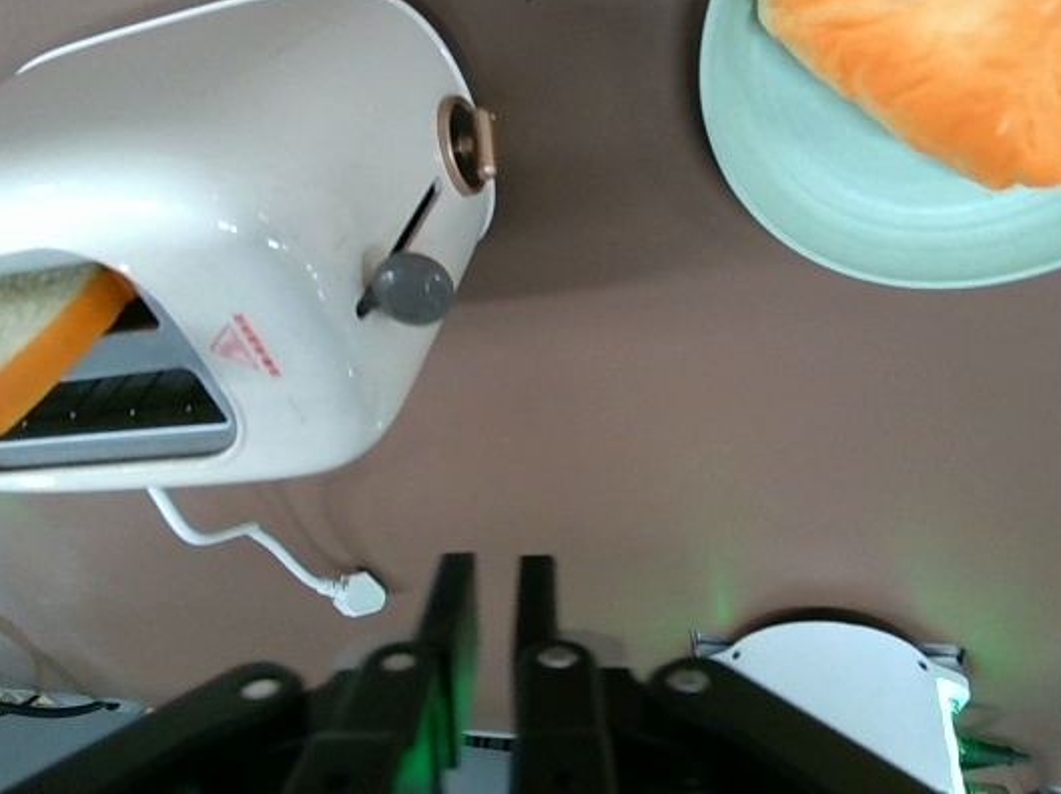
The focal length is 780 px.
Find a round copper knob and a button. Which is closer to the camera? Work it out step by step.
Round copper knob: pixel (468, 147), depth ≈ 30.5 cm
Button: pixel (410, 285), depth ≈ 22.2 cm
Comparison: 22.2 < 30.5
Closer to the camera: button
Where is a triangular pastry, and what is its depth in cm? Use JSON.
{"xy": [973, 5], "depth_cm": 24.2}
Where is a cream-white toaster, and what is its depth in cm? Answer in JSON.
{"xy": [239, 213], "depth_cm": 20.5}
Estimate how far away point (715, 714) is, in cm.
9.4
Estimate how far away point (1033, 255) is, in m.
0.320
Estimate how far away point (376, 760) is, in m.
0.081
